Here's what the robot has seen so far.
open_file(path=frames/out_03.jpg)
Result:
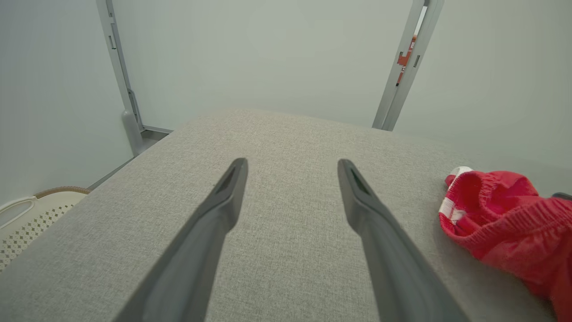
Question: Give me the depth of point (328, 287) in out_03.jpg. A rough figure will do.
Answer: 19 cm

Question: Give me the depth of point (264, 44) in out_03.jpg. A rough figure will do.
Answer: 71 cm

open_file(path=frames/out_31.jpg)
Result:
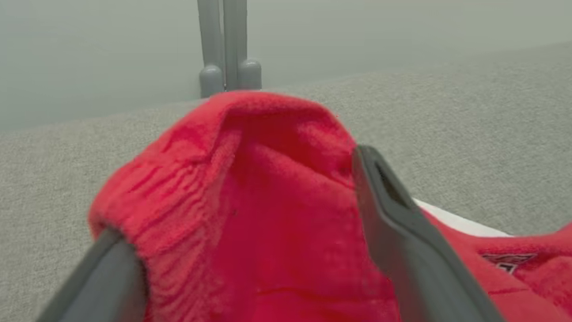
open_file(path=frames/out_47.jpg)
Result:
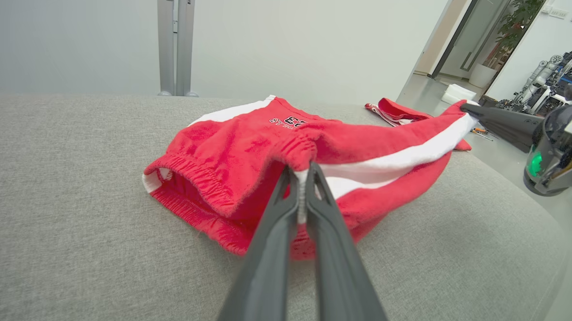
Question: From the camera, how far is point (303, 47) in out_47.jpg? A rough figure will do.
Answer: 74 cm

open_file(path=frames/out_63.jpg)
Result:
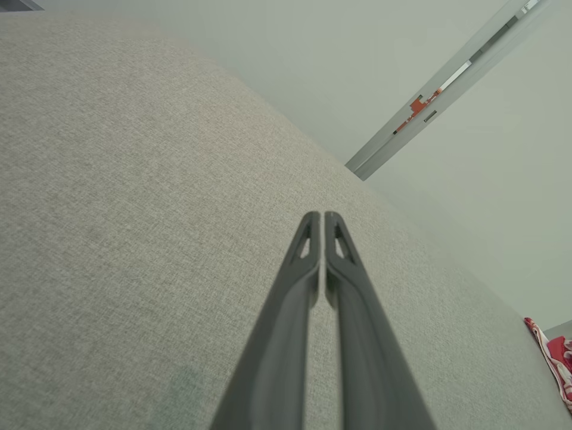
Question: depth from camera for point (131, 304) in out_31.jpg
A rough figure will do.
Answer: 7 cm

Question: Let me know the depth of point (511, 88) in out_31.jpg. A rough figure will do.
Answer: 36 cm

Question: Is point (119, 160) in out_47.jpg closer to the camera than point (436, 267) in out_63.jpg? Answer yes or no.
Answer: yes

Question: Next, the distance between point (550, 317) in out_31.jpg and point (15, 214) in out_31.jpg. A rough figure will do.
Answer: 27 cm

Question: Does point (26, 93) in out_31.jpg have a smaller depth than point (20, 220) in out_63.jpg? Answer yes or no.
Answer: no

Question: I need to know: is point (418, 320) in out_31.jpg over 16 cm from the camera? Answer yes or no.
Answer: no

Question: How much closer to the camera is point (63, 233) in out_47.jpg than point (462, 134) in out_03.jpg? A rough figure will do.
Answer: 57 cm

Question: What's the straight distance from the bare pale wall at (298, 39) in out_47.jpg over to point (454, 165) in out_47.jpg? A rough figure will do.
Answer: 56 cm

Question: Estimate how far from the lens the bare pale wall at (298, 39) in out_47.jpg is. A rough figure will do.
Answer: 72 cm

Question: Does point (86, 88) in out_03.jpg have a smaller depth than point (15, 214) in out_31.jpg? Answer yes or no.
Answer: no

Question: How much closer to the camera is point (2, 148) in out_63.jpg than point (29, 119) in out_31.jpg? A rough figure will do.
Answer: 38 cm

